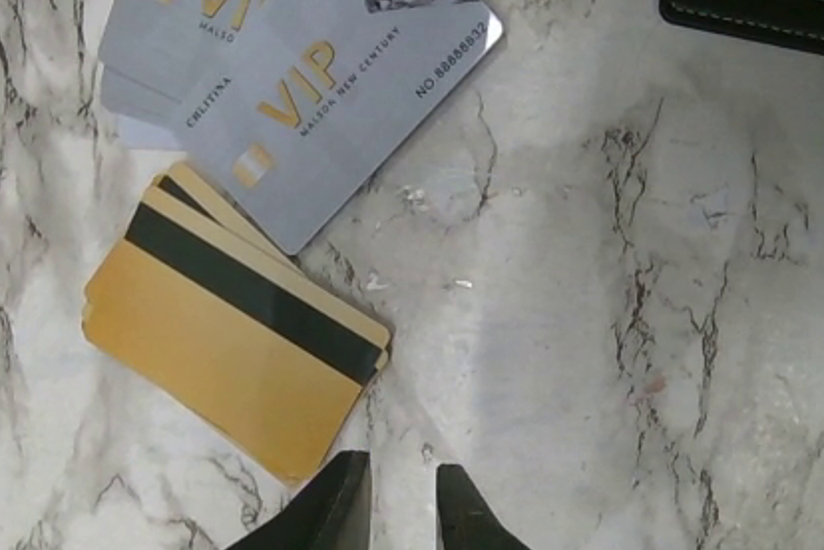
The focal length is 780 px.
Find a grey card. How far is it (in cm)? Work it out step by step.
Position in the image: (373, 28)
Edge pixels: (264, 8), (403, 139)
Span in pixels = √((403 − 264)² + (139 − 8)²) = 191 px
Physical span ≈ 5.3 cm
Depth = focal length × physical span ÷ span in pixels = 780 × 5.3 ÷ 191 = 21.6 cm
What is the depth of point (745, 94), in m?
0.20
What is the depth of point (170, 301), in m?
0.23
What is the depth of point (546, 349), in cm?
22.1
